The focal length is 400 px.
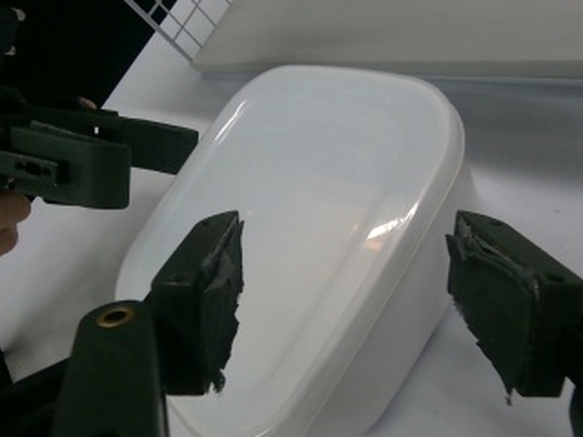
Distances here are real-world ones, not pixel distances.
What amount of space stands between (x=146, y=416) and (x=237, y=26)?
338 mm

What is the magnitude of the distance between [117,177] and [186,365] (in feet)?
0.28

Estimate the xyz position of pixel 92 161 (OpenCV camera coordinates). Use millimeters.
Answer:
(-65, -19, 133)

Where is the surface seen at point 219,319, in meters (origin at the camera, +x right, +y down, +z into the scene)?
(-0.015, 0.021, 0.083)

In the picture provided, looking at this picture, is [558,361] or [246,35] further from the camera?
[246,35]

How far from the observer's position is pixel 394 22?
219 mm

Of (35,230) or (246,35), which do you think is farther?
(35,230)

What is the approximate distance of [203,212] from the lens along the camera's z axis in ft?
0.52

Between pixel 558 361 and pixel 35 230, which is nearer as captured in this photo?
pixel 558 361

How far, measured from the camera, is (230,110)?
17.7 cm

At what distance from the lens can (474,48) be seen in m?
0.18

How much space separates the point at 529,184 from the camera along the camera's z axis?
0.496ft

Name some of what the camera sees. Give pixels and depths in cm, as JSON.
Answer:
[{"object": "container", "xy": [319, 226], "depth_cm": 12.1}]

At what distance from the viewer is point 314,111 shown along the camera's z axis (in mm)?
144

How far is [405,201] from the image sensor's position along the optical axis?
0.348ft

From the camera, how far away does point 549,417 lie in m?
0.12

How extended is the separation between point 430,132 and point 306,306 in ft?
0.20

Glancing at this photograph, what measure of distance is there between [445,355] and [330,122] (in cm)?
9.5
